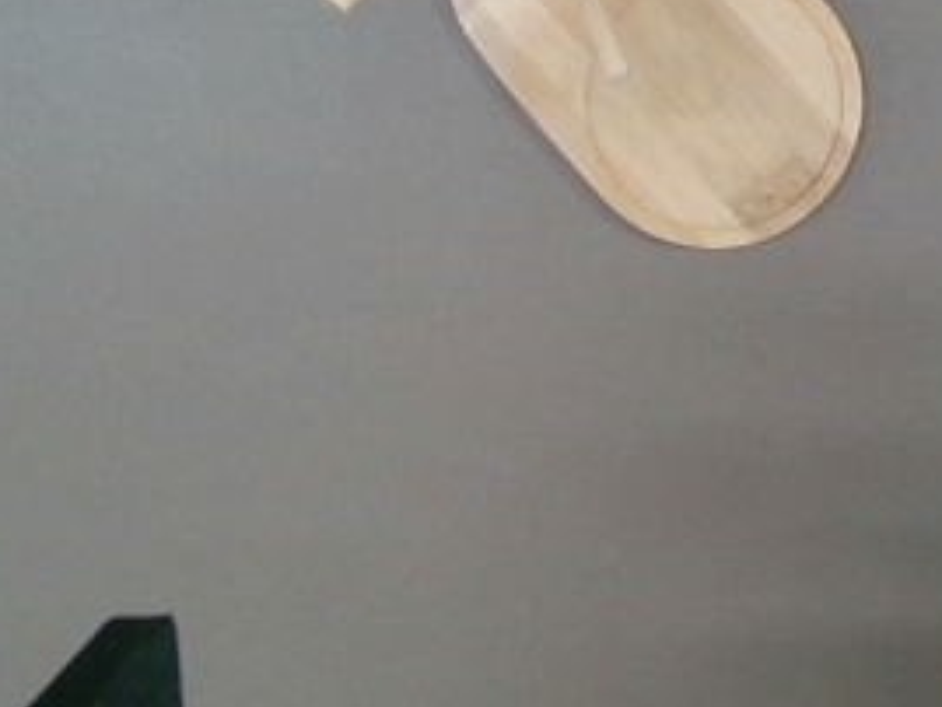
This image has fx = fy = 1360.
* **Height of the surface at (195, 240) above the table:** 0 millimeters
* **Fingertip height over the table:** 473 millimeters
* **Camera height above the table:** 635 millimeters
